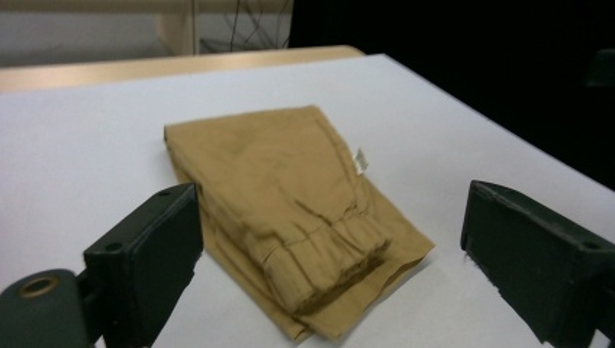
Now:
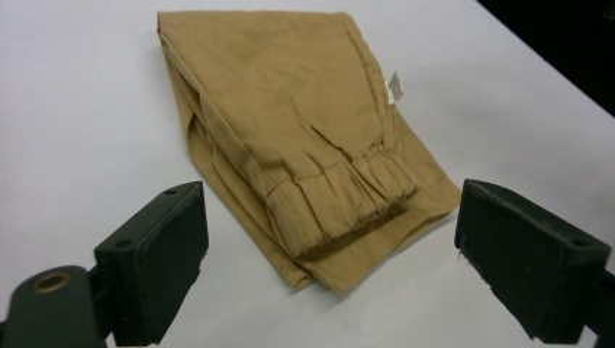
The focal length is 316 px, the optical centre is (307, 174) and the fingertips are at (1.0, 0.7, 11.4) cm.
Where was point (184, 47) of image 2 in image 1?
[187, 150]
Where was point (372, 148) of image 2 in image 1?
[347, 212]
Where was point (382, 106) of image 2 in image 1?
[352, 176]
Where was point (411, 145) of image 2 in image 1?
[381, 205]
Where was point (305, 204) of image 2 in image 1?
[296, 265]
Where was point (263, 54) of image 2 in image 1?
[250, 147]
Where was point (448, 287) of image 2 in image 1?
[432, 326]
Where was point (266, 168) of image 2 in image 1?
[260, 239]
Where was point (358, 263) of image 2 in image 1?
[348, 311]
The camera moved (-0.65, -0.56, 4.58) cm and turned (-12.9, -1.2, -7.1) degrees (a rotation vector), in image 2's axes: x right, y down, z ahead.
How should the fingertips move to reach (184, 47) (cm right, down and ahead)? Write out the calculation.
Same point in image 1: (187, 150)
Lens distortion: small, but the shift is too small to rely on once the turn is undone
Depth ≈ 22.0 cm
Right of the camera = (x - centre x) · depth / focal length = (184 - 307) · 22.0 / 316 = -8.6 cm
Down from the camera = (y - centre y) · depth / focal length = (47 - 174) · 22.0 / 316 = -8.8 cm
From the fingertips = (right, down, depth) - fingertips = (-8.6, -8.8, 22.0) - (1.0, 0.7, 11.4) = (-9.6, -9.5, 10.6) cm
Would closing now pinch that exact spot? no
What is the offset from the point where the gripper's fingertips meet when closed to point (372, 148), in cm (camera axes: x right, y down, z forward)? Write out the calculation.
Same point in image 1: (347, 212)
Lens distortion: small
With the camera's turn undone = (347, 212) rotated by (12.9, 1.2, 7.1) degrees = (353, 146)
Shift in x = 353 - 372 = -19 px
Pixels from centre = 353 - 307 = 46 px
Depth = (focal length · move right - pixels from centre · move ahead) / shift = (316 · (-0.65) - 46 · 4.58) / (-19) = (-205.4 - 210.68) / (-19) = -416.08 / (-19) = 21.9 cm
Right of the camera = (x - centre x) · depth / focal length = (372 - 307) · 21.9 / 316 = 4.5 cm
Down from the camera = (y - centre y) · depth / focal length = (148 - 174) · 21.9 / 316 = -1.8 cm
From the fingertips = (right, down, depth) - fingertips = (4.5, -1.8, 21.9) - (1.0, 0.7, 11.4) = (3.5, -2.5, 10.5) cm
Would closing now pinch that exact spot? no
